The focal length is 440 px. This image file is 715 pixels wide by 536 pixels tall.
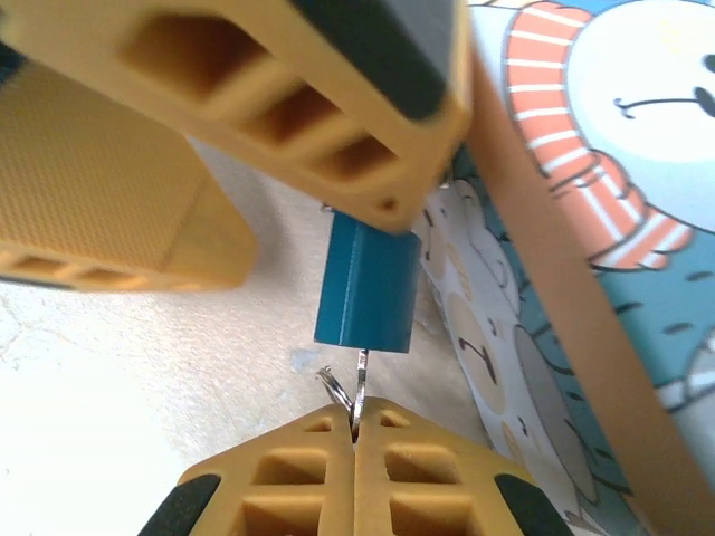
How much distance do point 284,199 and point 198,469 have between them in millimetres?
89

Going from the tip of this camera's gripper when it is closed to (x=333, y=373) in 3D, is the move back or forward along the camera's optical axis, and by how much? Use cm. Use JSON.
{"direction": "forward", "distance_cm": 2.5}

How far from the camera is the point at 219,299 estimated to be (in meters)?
0.125

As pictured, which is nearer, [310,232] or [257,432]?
[257,432]

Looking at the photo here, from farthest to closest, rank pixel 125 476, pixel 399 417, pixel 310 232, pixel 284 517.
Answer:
pixel 310 232 → pixel 125 476 → pixel 399 417 → pixel 284 517

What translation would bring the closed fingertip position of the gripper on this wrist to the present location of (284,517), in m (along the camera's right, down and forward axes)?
(-0.012, 0.000, -0.033)

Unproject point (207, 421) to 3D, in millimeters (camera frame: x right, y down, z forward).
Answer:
(-39, 40, 112)

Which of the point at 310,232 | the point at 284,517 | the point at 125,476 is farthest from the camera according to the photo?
the point at 310,232

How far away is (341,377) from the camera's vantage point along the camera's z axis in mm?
118

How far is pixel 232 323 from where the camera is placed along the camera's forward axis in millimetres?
123

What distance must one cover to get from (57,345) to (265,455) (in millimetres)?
83

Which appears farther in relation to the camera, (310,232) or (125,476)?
(310,232)

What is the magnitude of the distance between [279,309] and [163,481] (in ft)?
0.168

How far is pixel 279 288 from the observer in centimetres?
12.7

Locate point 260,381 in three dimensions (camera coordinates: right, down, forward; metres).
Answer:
(-0.026, 0.031, 0.117)

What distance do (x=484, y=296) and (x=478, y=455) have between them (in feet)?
0.101

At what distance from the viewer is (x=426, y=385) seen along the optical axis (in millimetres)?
117

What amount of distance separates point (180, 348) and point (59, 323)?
1.39 inches

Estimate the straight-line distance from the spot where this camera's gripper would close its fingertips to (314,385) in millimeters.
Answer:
27

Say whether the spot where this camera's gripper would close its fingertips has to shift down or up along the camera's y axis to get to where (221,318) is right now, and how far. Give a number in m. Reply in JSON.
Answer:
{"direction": "up", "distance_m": 0.021}

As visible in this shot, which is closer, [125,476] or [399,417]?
[399,417]

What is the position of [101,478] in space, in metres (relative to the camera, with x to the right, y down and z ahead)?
(-0.063, 0.052, 0.106)

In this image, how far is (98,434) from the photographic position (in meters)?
0.110

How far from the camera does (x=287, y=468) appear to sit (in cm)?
7.4

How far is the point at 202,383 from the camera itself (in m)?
0.116

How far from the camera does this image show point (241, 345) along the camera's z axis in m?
0.120
